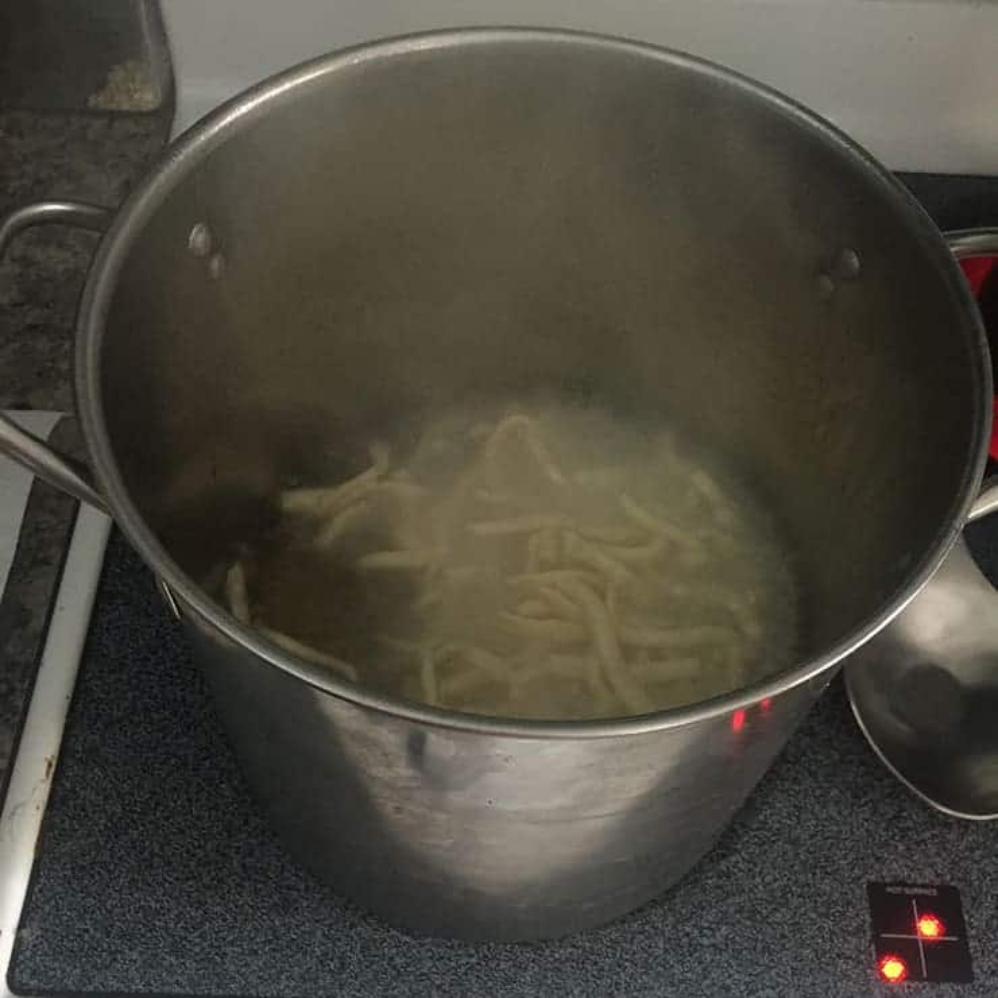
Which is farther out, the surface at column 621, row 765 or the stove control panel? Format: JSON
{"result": "stove control panel"}
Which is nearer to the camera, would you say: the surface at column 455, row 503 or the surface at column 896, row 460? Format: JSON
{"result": "surface at column 896, row 460"}
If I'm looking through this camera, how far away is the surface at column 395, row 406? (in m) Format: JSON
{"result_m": 0.914}
